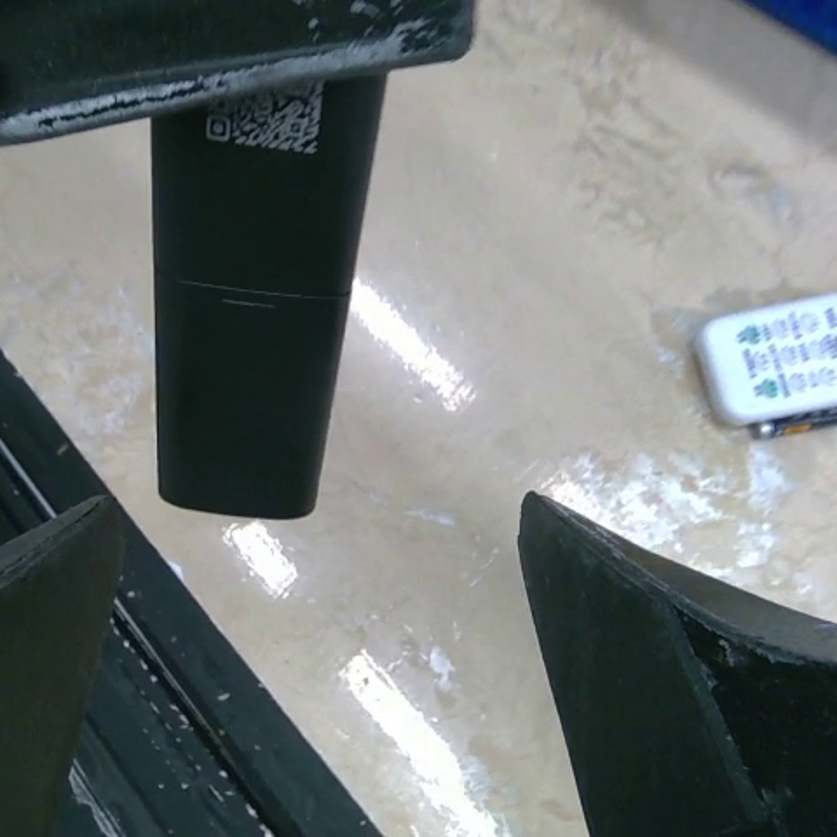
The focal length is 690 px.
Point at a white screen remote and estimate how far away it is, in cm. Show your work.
Pixel: (792, 358)
Edge pixels: (779, 305), (800, 416)
Size in pixels = √((800 - 779)² + (416 - 305)²) = 113 px
Actual size ≈ 5.0 cm
Depth = focal length × actual size / size in pixels = 690 × 5.0 / 113 = 30.5 cm
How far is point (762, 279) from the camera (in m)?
0.321
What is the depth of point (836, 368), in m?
0.287
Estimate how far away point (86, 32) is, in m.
0.093
